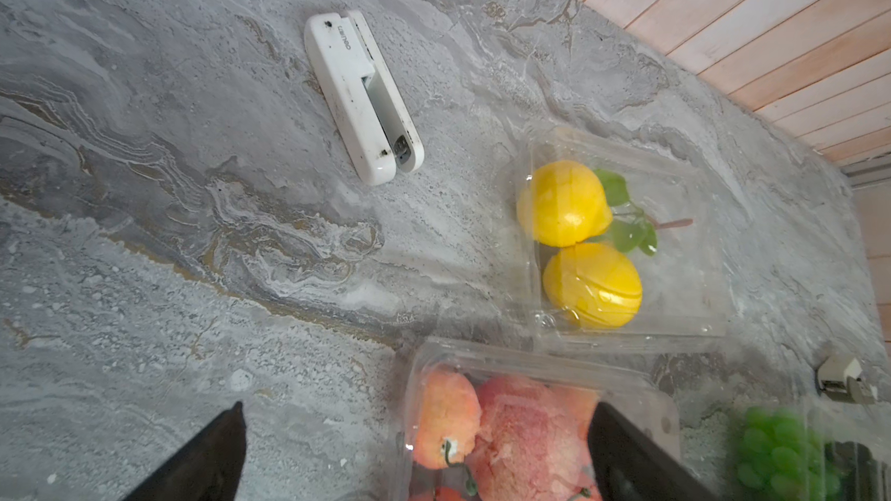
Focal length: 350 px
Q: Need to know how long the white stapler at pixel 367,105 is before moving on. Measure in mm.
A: 102
